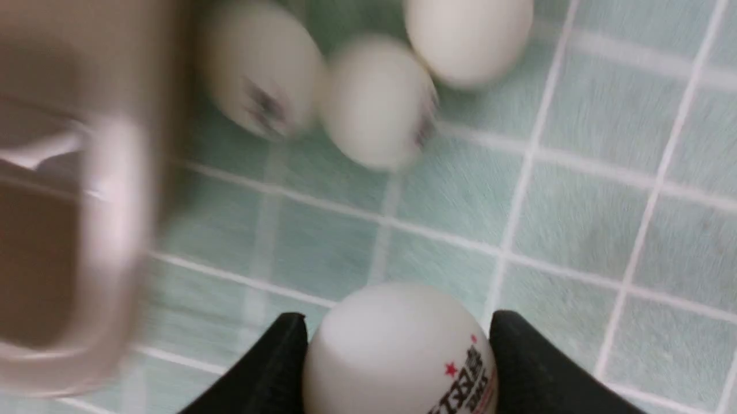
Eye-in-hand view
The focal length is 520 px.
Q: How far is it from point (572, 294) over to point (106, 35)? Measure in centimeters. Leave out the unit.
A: 21.3
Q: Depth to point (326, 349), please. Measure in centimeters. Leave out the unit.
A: 9.3
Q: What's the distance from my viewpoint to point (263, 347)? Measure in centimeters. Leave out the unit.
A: 9.9
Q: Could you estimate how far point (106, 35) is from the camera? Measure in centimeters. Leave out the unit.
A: 20.8
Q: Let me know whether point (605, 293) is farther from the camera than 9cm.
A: Yes
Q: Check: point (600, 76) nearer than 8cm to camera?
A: No
